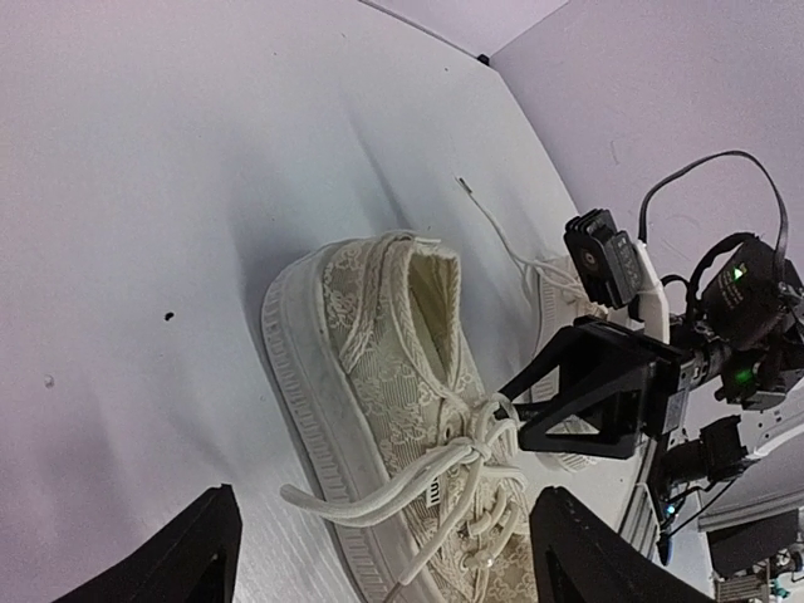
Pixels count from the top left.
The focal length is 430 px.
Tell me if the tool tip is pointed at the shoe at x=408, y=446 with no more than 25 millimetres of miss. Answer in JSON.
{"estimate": false}
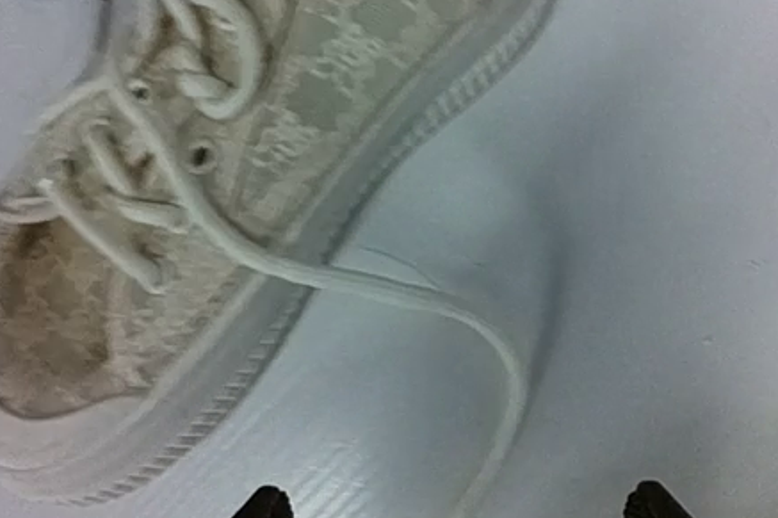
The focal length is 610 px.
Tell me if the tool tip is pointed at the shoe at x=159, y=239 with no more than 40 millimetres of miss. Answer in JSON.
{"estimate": false}
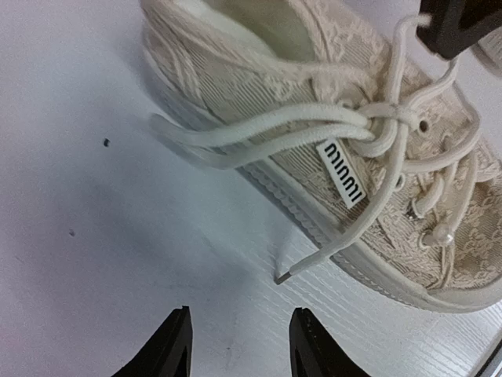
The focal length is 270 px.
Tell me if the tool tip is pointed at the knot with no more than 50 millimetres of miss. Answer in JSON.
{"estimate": false}
